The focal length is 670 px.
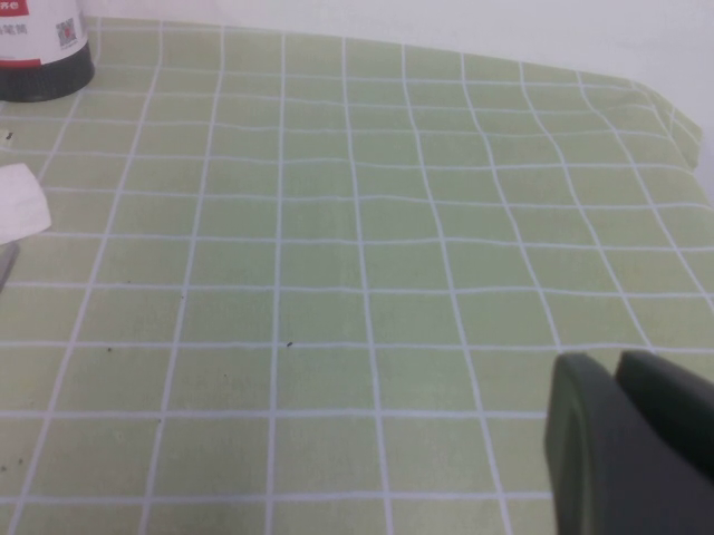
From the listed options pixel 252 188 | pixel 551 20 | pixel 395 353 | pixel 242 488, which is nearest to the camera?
pixel 242 488

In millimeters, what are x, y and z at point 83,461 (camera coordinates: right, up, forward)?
(-87, -62, 223)

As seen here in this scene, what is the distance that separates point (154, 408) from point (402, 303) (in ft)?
0.367

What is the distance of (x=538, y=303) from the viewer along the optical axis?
30.1 cm

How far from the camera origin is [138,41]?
1.447ft

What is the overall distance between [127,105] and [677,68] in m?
0.370

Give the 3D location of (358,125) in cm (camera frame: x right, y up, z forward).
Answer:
(0.7, 8.9, 39.9)

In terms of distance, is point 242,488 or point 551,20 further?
point 551,20

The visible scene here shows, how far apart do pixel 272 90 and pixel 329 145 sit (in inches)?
2.64

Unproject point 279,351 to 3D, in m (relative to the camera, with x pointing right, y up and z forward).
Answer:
(-0.027, -0.030, 0.266)

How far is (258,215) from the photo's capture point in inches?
12.94

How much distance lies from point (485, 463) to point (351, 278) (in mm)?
102

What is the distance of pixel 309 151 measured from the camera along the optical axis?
37.5cm

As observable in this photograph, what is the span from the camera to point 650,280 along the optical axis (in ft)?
1.050

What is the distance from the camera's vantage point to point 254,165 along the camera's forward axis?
359 mm

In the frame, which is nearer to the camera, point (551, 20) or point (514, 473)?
point (514, 473)

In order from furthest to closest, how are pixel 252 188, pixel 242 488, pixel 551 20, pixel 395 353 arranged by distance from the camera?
pixel 551 20
pixel 252 188
pixel 395 353
pixel 242 488

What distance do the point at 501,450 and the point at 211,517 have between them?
0.103m

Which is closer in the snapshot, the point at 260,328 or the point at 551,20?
the point at 260,328

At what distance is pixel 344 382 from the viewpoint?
0.258 m

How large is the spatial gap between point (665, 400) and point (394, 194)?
26.4cm

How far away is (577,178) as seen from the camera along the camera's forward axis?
37.9 cm

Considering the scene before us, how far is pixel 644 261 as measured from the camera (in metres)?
0.330
